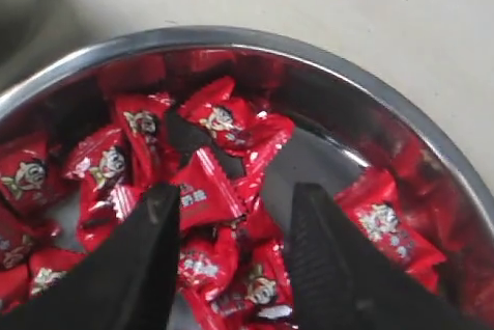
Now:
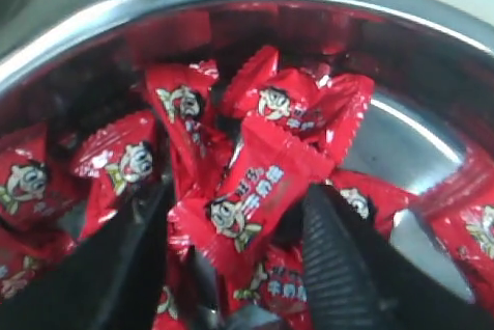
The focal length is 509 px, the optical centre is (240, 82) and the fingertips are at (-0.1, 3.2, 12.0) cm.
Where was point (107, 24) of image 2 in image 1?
[97, 60]
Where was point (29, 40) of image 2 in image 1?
[38, 70]
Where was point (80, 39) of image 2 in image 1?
[76, 71]
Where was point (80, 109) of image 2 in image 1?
[67, 125]
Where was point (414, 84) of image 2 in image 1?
[325, 114]
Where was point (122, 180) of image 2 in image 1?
[102, 177]
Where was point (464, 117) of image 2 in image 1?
[359, 141]
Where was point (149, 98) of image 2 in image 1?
[118, 118]
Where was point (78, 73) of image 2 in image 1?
[70, 96]
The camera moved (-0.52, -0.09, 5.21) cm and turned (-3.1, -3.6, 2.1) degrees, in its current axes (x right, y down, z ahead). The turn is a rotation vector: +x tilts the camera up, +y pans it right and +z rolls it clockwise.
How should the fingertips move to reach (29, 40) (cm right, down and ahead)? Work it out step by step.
Same point in image 1: (38, 70)
Lens distortion: small
Without the rotation = (38, 70) rotated by (3.1, 3.6, -2.1) degrees = (73, 50)
Disparity in x = 73 - 29 = 44 px
Pixels from centre = 73 - 240 = -167 px
Depth = (focal length · move right - pixels from centre · move ahead) / disparity = (509 · (-0.52) - (-167) · 5.21) / 44 = (-264.68 - (-870.07)) / 44 = 605.39 / 44 = 13.8 cm
Right of the camera = (x - centre x) · depth / focal length = (29 - 240) · 13.8 / 509 = -5.7 cm
Down from the camera = (y - centre y) · depth / focal length = (40 - 82) · 13.8 / 509 = -1.1 cm
Offset = (right, down, depth) - fingertips = (-5.7, -1.1, 13.8) - (-0.1, 3.2, 12.0) = (-5.6, -4.3, 1.8) cm
Between the fingers? no
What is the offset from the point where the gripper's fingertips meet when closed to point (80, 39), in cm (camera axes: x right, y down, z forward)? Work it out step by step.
Same point in image 1: (76, 71)
Lens distortion: small
Without the rotation = (76, 71) rotated by (3.1, 3.6, -2.1) degrees = (110, 49)
Disparity in x = 110 - 80 = 30 px
Pixels from centre = 110 - 240 = -130 px
Depth = (focal length · move right - pixels from centre · move ahead) / disparity = (509 · (-0.52) - (-130) · 5.21) / 30 = (-264.68 - (-677.3)) / 30 = 412.62 / 30 = 13.8 cm
Right of the camera = (x - centre x) · depth / focal length = (80 - 240) · 13.8 / 509 = -4.3 cm
Down from the camera = (y - centre y) · depth / focal length = (39 - 82) · 13.8 / 509 = -1.2 cm
Offset = (right, down, depth) - fingertips = (-4.3, -1.2, 13.8) - (-0.1, 3.2, 12.0) = (-4.2, -4.4, 1.8) cm
Between the fingers? no
